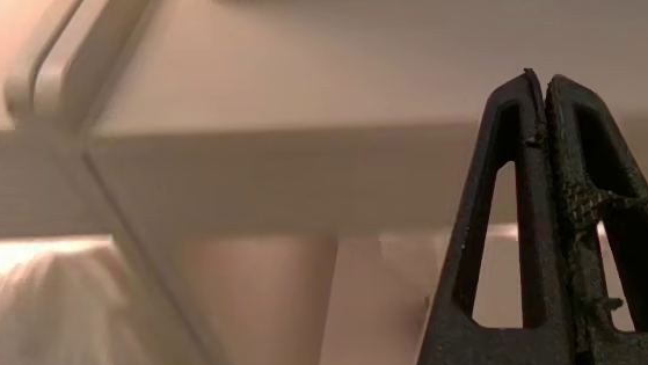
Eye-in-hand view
Q: how far away is point 510,51 from point 142,357
Report lengths in cm. Return JSON.
A: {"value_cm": 51.6}
Q: Which is farther out, point 142,357 or point 193,269? Return JSON.
A: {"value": "point 142,357"}
Q: Give the 3D distance separating point 193,269 and point 14,87. Report lengths in cm. Return JSON.
A: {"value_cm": 18.6}
Q: From the camera's point of view, is point 510,51 more than 70 cm away? Return JSON.
A: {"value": false}
Q: Tell me the distance from the viewpoint to point 139,78. Report lengths in cm. Return JSON.
A: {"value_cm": 43.9}
Q: What is the distance between point 412,16 and point 139,78, measured point to point in cm? Return JSON.
A: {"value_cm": 15.4}
